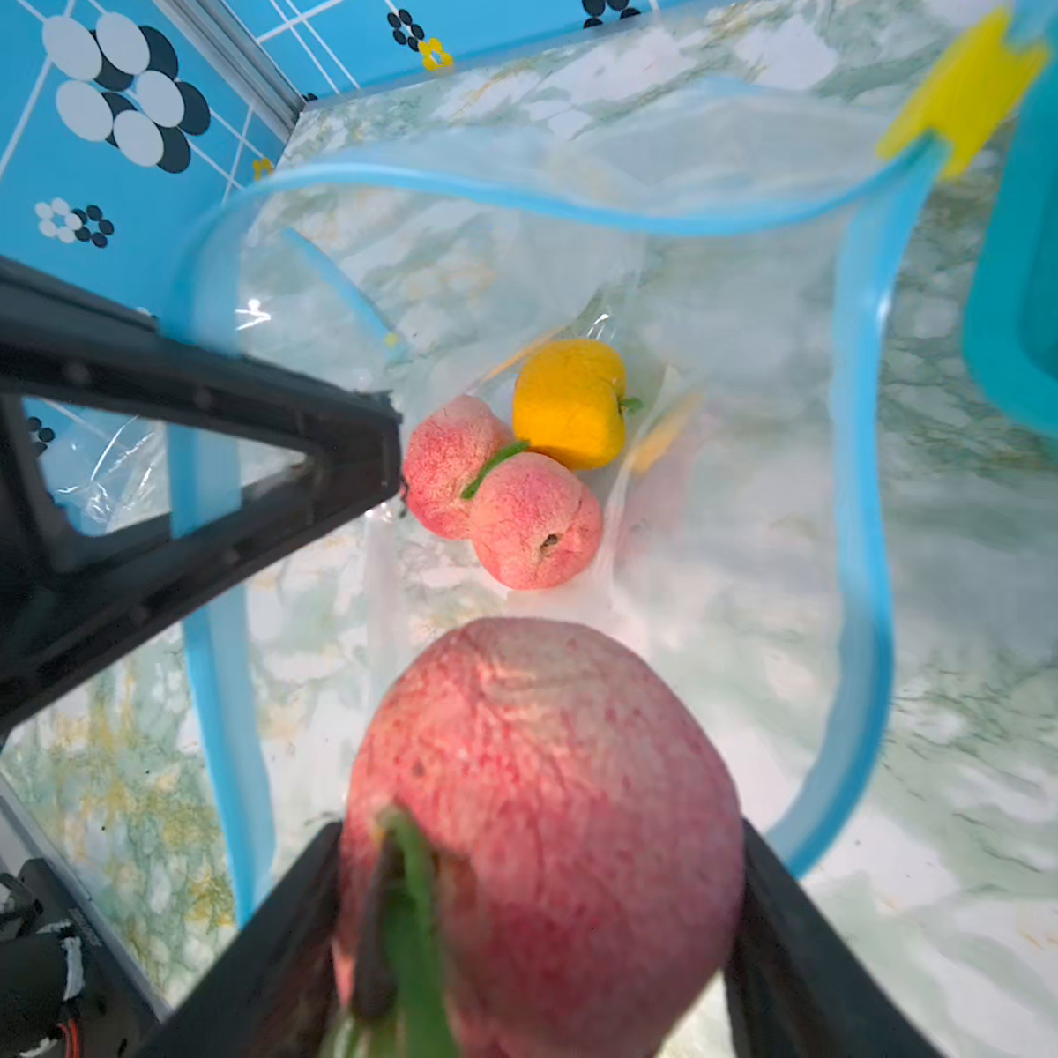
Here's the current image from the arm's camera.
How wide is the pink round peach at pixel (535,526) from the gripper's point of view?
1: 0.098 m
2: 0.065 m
2
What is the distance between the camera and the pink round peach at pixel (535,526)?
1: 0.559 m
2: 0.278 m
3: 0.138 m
2
